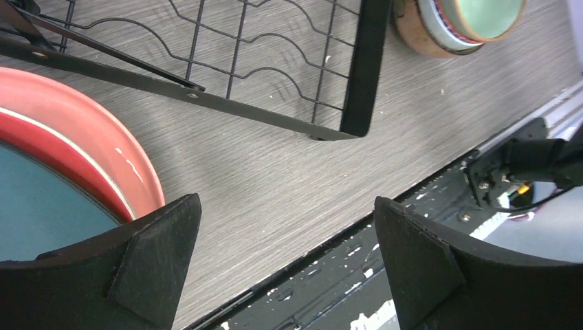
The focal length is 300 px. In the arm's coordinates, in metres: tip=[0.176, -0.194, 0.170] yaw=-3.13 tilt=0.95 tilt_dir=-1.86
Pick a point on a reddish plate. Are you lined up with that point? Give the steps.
Reddish plate: at (25, 133)
Going straight down, the gripper lands at: (225, 186)
Offset right in the image ≈ -0.133 m
Offset up in the image ≈ 0.038 m
Image right, in the arm's axes = (cos(yaw), sin(yaw)) = (cos(-3.13), sin(-3.13)) = (-1.000, -0.012)
Image up, in the arm's axes = (-sin(yaw), cos(yaw)) = (0.012, -1.000)
Move = offset right · image right + offset up · image up = -0.133 · (-1.000, -0.012) + 0.038 · (0.012, -1.000) = (0.133, -0.036) m
Goal = tip + move = (0.176, -0.194) + (0.133, -0.036) = (0.309, -0.230) m
Length of the move = √(0.133² + (-0.036)²) = 0.138 m
Lined up (within 0.02 m)? 0.138 ≥ 0.02, so no
